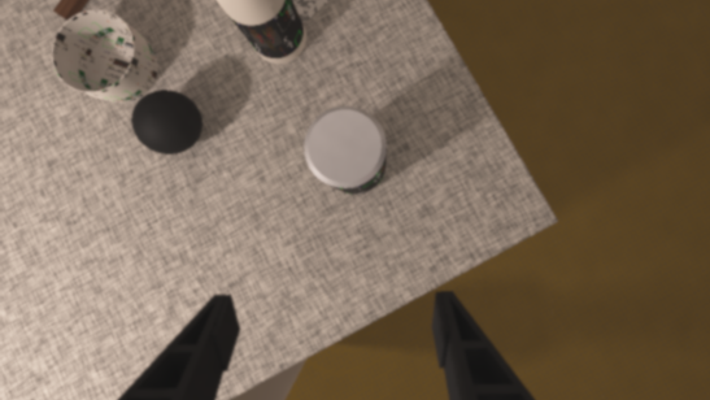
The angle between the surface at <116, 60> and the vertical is 90 degrees.
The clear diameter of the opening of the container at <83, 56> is 9 centimeters.
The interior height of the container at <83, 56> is 4 centimeters.
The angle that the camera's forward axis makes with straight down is 5 degrees.
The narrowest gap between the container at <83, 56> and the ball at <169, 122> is 3 centimeters.
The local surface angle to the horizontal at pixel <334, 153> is 0 degrees.
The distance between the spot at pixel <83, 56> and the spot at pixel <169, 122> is 17 centimeters.
